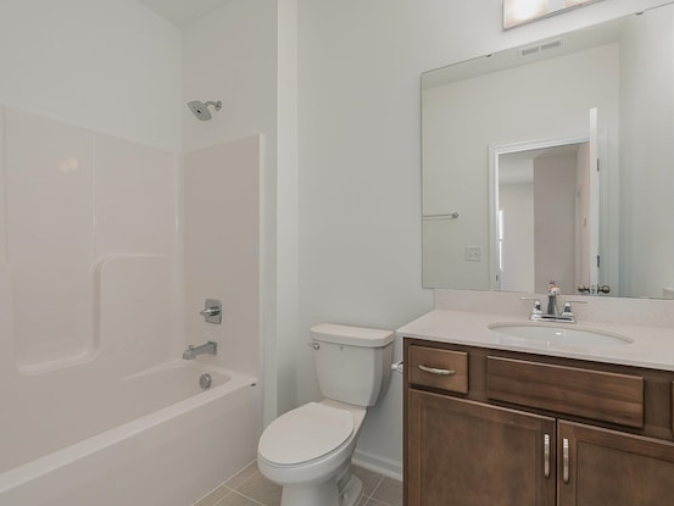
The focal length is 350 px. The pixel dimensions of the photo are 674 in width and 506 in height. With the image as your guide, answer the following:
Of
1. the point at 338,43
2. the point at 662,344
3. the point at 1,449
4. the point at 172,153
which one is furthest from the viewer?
the point at 172,153

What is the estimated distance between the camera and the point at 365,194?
6.27 ft

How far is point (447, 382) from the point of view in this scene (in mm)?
1183

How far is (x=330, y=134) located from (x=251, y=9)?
0.93 metres

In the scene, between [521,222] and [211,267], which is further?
[211,267]

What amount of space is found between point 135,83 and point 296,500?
2.46 meters

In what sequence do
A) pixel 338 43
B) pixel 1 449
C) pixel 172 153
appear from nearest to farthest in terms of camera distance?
pixel 1 449
pixel 338 43
pixel 172 153

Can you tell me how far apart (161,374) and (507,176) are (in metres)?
2.26

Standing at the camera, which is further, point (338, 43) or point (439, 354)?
point (338, 43)

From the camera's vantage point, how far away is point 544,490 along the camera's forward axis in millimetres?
1040

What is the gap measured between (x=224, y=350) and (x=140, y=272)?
716 millimetres

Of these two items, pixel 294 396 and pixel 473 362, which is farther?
pixel 294 396

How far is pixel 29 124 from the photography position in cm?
168

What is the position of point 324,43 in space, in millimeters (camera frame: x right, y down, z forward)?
(-75, -1228, 2035)

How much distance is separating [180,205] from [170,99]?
0.73 m

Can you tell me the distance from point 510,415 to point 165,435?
4.44ft

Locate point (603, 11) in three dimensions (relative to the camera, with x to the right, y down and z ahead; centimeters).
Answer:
(104, -95, 139)

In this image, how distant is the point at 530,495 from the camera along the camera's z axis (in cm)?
106

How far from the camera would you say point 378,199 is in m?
1.87

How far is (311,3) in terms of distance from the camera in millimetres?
2080

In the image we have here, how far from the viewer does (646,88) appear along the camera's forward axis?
1325mm

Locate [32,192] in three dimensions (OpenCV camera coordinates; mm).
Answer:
(-1504, -301, 1689)

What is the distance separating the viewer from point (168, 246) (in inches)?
91.9
